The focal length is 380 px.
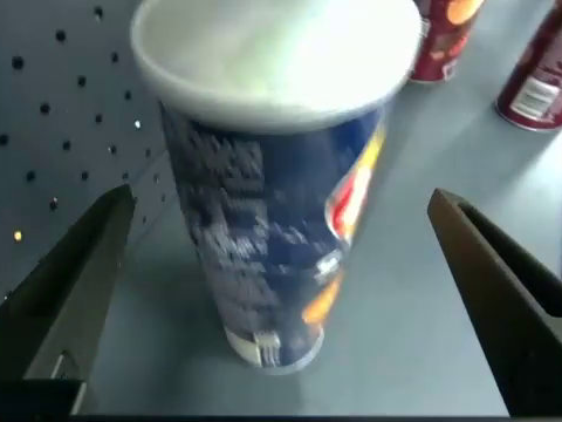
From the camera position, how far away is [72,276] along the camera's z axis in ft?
0.281

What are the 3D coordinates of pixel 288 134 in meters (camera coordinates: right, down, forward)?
(0.002, -0.018, 0.093)

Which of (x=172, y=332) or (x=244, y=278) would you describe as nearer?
(x=244, y=278)

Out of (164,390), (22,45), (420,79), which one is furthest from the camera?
(420,79)

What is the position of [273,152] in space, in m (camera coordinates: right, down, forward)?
(-0.002, -0.014, 0.097)

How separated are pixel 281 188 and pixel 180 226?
0.225 metres

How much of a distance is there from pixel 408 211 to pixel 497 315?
23.1cm

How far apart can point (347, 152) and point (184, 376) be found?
19.8cm

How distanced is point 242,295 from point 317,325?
6.3 cm

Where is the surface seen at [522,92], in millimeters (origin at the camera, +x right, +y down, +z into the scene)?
(218, -107, 369)

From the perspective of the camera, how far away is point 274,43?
0.091m

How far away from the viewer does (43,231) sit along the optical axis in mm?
221

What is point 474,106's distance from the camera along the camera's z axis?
1.327ft

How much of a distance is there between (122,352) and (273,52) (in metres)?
0.231

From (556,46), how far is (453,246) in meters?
0.310

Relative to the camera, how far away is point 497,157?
358 millimetres

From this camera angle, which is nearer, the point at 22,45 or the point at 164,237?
the point at 22,45

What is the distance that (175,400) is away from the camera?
232mm

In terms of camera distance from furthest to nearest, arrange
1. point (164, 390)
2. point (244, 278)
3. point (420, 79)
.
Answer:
point (420, 79) > point (164, 390) > point (244, 278)

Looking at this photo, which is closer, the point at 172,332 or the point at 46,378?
the point at 46,378

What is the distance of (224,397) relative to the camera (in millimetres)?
234

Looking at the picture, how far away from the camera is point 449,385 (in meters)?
0.239

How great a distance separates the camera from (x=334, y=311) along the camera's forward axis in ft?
0.881
